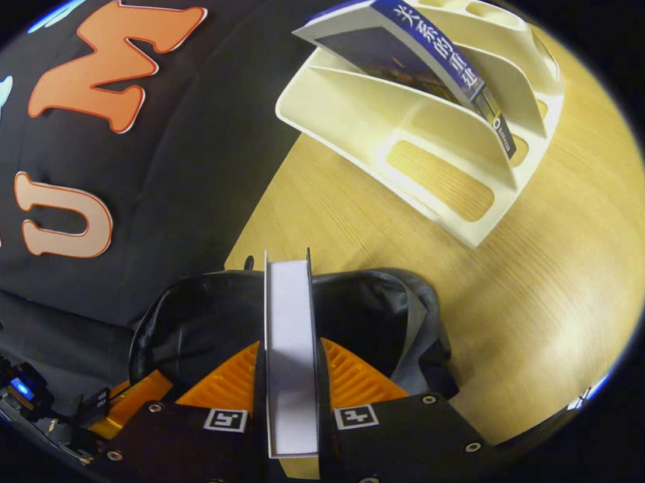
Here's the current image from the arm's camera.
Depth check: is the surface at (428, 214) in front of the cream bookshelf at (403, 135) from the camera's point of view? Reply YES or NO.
YES
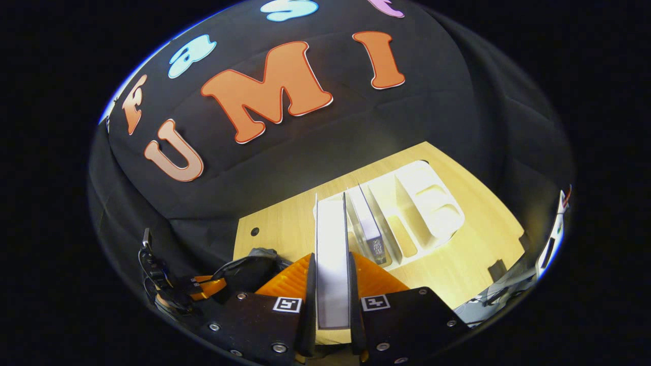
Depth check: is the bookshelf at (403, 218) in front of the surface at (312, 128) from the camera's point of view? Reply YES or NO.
YES
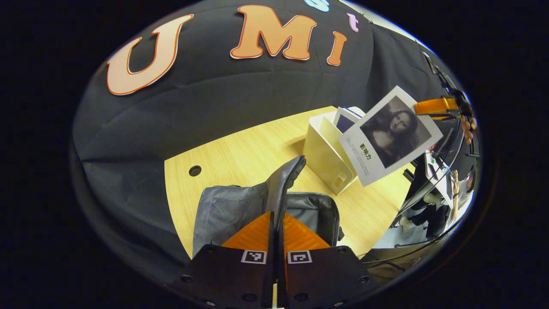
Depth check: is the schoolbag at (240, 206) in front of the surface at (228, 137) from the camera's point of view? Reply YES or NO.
YES
